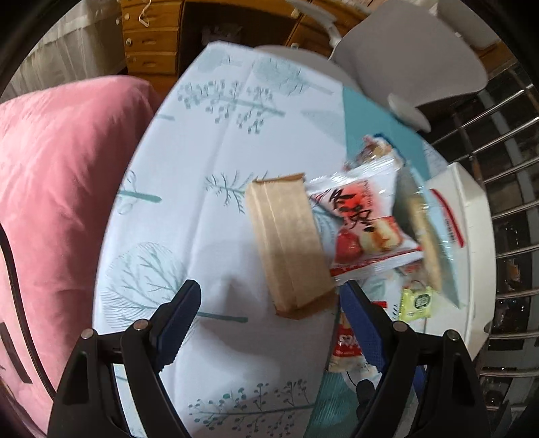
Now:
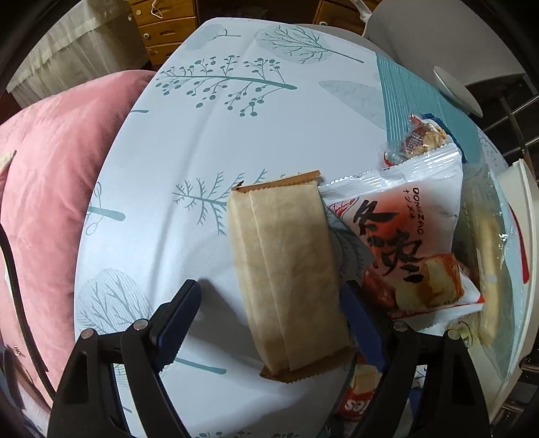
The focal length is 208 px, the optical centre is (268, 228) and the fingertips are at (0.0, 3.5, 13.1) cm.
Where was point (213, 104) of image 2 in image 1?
[228, 121]
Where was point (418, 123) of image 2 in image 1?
[369, 141]
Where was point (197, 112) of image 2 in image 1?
[216, 125]
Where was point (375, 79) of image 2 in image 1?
[340, 108]
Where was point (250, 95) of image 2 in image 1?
[254, 117]
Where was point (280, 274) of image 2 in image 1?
[285, 236]
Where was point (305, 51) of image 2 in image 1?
[290, 84]
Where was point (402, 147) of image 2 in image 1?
[357, 158]
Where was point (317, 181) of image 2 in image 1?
[303, 179]
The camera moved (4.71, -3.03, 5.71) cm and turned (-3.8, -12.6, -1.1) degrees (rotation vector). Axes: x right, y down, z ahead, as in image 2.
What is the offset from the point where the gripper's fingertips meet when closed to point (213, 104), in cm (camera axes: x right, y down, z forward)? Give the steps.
Match in image 1: (228, 121)
Lens distortion: large, but it mostly cancels out here
Without the rotation = (228, 121) rotated by (3.8, 12.6, 1.1) degrees = (276, 105)
Shift in x = 276 - 213 = 63 px
Pixels from centre = 276 - 268 = 8 px
Depth = (focal length · move right - pixels from centre · move ahead) / shift = (208 · 4.71 - 8 · 5.71) / 63 = (979.68 - 45.68) / 63 = 934 / 63 = 14.8 cm
Right of the camera ≈ -4.6 cm
Down from the camera ≈ -10.4 cm
Offset = (right, down, depth) - fingertips = (-4.6, -10.4, 14.8) - (0.0, 3.5, 13.1) = (-4.6, -13.9, 1.7) cm
Would closing now pinch that exact spot? no
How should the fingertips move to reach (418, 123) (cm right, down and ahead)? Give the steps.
Match in image 1: (369, 141)
Lens distortion: too large to triangulate
Estimated depth ≈ 13.6 cm
Right of the camera ≈ 13.8 cm
Down from the camera ≈ -9.7 cm
Offset = (right, down, depth) - fingertips = (13.8, -9.7, 13.6) - (0.0, 3.5, 13.1) = (13.8, -13.2, 0.5) cm
Would closing now pinch that exact spot? no
